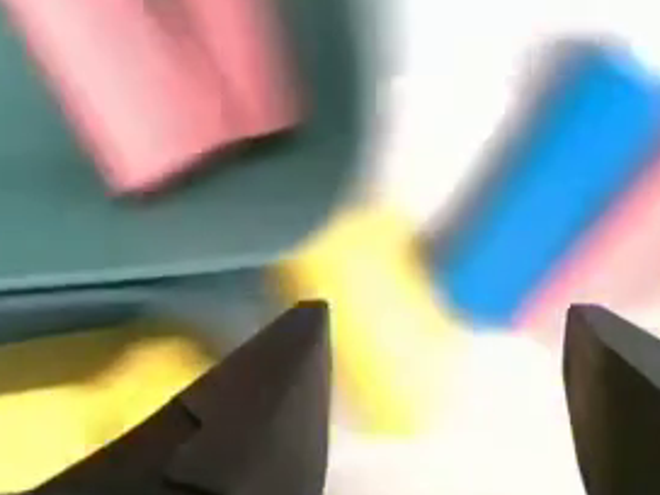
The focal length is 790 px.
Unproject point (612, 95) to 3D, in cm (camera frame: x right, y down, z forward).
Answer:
(6.4, -3.4, 17.4)

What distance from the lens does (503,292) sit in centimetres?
19.6

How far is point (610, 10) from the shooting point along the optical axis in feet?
0.588

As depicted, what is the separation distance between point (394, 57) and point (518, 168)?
4.1 cm

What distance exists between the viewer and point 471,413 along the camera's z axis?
0.231 metres

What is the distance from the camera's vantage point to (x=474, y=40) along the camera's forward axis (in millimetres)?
186

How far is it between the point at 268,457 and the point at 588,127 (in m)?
0.130

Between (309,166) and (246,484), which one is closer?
(246,484)

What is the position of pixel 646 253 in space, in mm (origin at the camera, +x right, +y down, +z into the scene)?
(77, 1, 188)

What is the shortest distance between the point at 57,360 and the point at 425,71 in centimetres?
11.6

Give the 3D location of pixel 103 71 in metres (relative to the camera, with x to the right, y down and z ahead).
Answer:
(-0.049, -0.038, 0.173)

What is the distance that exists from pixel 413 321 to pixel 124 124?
82 millimetres

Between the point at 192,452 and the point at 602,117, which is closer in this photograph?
the point at 192,452

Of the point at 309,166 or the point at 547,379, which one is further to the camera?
the point at 547,379

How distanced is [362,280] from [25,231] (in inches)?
3.05

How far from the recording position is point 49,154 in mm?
205

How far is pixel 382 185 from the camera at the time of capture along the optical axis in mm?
205

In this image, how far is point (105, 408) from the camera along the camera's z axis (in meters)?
0.195

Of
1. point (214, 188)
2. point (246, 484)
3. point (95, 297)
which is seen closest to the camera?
point (246, 484)

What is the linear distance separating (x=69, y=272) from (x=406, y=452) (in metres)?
0.122

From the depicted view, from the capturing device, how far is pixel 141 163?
178mm

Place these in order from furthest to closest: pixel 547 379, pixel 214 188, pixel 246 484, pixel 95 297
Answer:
pixel 547 379 → pixel 214 188 → pixel 95 297 → pixel 246 484

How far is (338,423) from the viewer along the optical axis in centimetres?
23.8
